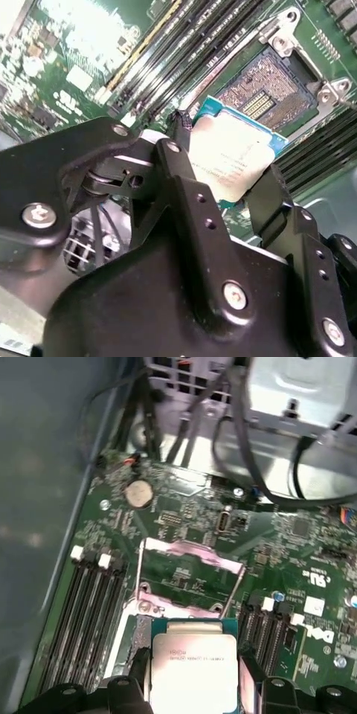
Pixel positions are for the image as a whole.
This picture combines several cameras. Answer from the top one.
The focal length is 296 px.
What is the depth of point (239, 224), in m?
0.267
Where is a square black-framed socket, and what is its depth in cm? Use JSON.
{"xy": [274, 93], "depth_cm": 18.8}
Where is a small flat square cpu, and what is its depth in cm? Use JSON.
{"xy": [236, 157], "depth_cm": 14.8}
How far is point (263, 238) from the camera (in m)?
0.133
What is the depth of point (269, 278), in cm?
8.6
